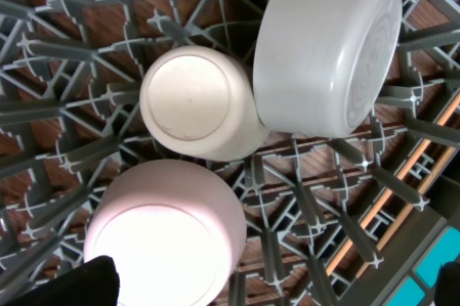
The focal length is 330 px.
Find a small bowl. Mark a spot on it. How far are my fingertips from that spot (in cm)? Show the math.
Where the fingertips would meet: pixel (275, 274), depth ≈ 9.5 cm
Small bowl: pixel (167, 227), depth ≈ 21.2 cm
Ahead = object depth − fingertip depth = 21.2 − 9.5 = 11.7 cm
Right of the fingertips ≈ -7.0 cm
Down from the fingertips ≈ 1.2 cm
Straight-line distance = √(ahead² + right² + down²) = √(11.7² + (-7.0)² + 1.2²) = 13.7 cm
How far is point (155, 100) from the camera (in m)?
0.174
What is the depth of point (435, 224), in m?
0.280
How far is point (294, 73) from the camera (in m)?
0.170
